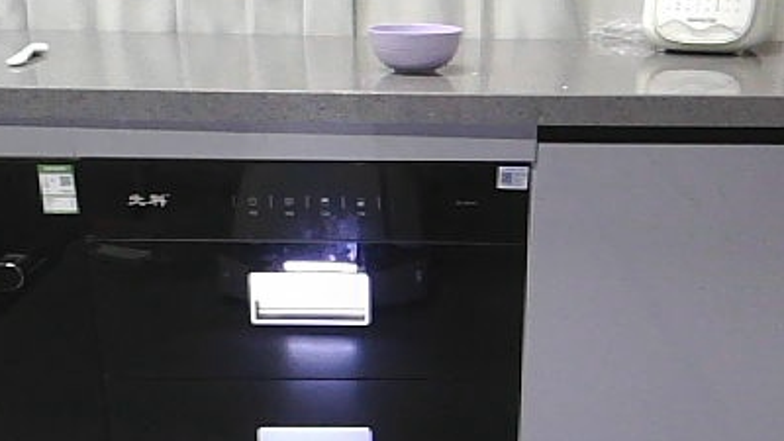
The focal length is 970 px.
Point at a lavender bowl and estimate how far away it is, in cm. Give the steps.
Position in the image: (406, 46)
Opposite edges: (373, 49), (455, 49)
Apparent span = 455 - 373 = 82 px
Physical span ~ 11.2 cm
Distance from the camera = focal length * physical span / apparent span = 970 * 11.2 / 82 = 132.5 cm
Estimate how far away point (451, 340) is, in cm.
135.1
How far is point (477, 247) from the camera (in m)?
1.301
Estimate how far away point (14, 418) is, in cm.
138.9
